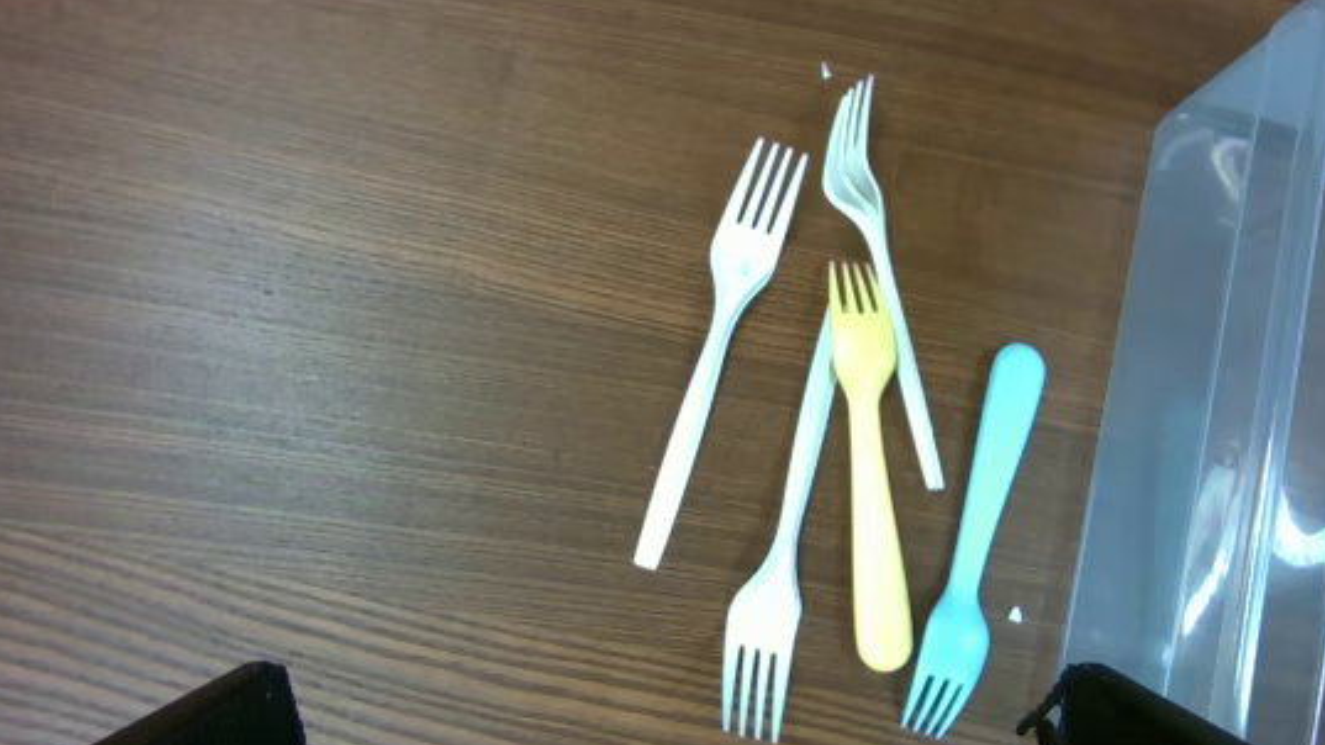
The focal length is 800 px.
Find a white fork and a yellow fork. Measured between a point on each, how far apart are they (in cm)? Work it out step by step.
White fork: pixel (748, 240), depth ~ 31.7 cm
Yellow fork: pixel (864, 331), depth ~ 31.4 cm
Gap in the image plane ~ 5.8 cm
Depth gap = 31.7 - 31.4 = 0.3 cm
Straight-line distance = sqrt(gap in the image plane**2 + depth gap**2) = sqrt(5.8**2 + 0.3**2) = 5.8 cm
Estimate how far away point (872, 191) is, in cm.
32.4
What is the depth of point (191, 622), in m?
0.285
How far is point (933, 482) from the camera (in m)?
0.311
